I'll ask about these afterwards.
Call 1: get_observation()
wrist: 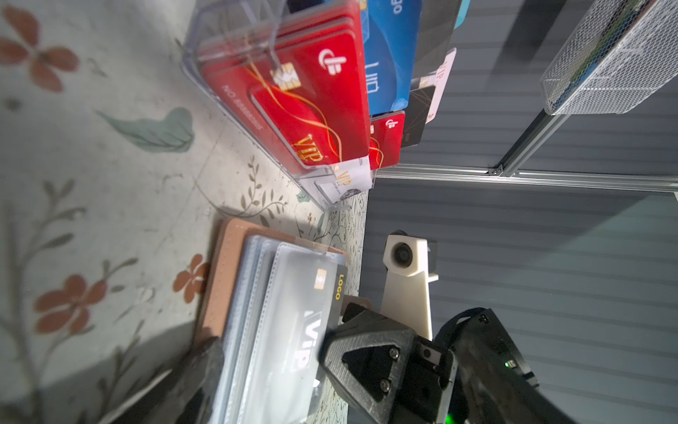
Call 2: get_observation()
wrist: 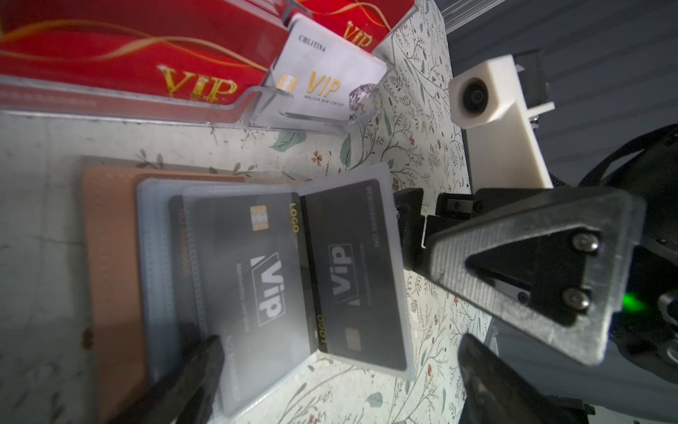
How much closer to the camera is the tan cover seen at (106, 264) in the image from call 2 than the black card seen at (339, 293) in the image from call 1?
0.084 m.
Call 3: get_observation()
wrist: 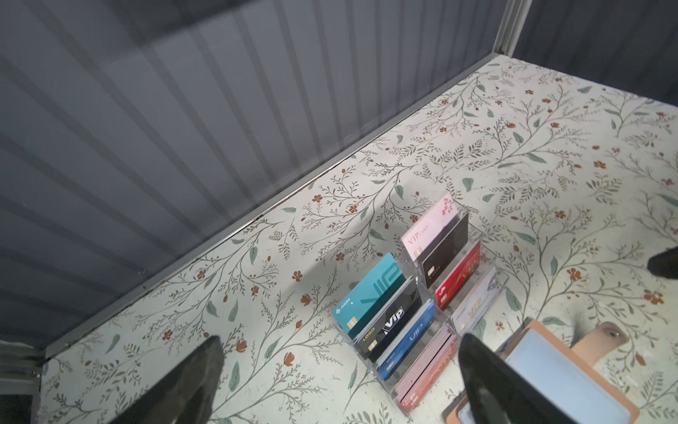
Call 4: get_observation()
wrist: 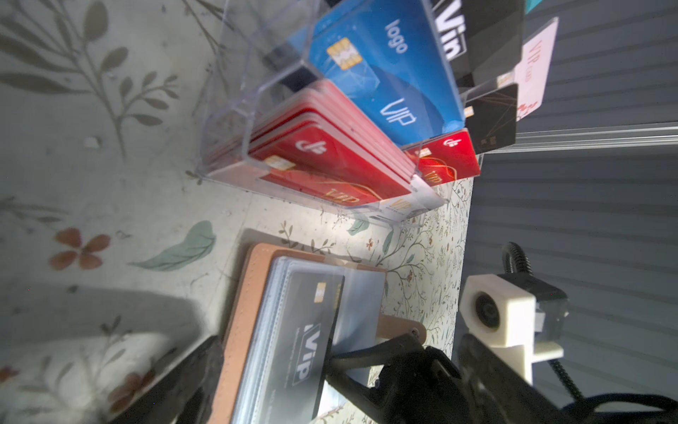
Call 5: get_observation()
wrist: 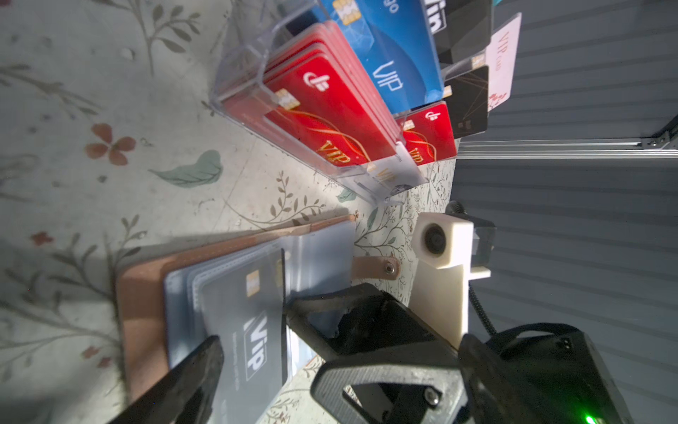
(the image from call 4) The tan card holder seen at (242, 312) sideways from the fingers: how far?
0.043 m to the left.
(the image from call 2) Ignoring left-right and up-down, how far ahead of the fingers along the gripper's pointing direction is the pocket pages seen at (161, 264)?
Approximately 0.010 m.
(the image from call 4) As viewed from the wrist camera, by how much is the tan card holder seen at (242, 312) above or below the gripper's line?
0.001 m up.
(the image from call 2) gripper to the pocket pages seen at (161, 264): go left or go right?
Left.
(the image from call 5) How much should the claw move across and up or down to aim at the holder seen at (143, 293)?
0.073 m to the left, then 0.021 m up.
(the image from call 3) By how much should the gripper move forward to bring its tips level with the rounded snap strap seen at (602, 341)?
Approximately 0.110 m.
